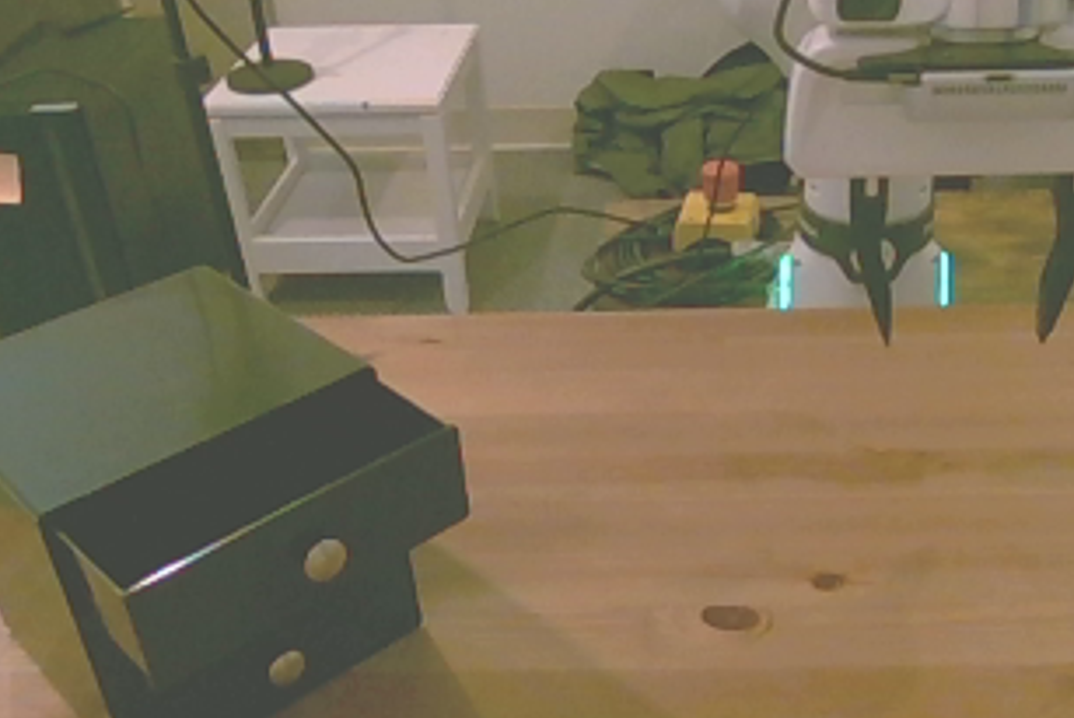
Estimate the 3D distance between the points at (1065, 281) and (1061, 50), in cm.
12.5
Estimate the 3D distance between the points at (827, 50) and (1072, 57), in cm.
12.1
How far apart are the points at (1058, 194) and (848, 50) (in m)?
0.137
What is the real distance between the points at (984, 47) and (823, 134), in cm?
9.0
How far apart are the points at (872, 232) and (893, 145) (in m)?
0.051
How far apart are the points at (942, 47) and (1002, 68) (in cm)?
3.2
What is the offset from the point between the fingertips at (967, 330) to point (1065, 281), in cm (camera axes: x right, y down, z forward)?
4.6, -2.5, -2.9
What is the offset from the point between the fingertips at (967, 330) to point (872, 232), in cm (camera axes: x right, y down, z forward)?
-5.8, -5.0, -3.3
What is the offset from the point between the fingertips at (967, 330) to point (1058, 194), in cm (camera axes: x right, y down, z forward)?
3.6, -6.8, -5.0
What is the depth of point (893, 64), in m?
0.675
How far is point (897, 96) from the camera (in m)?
0.687
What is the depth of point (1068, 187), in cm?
70.6
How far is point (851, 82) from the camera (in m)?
0.686
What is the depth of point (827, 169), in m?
0.705
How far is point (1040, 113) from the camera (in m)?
0.683
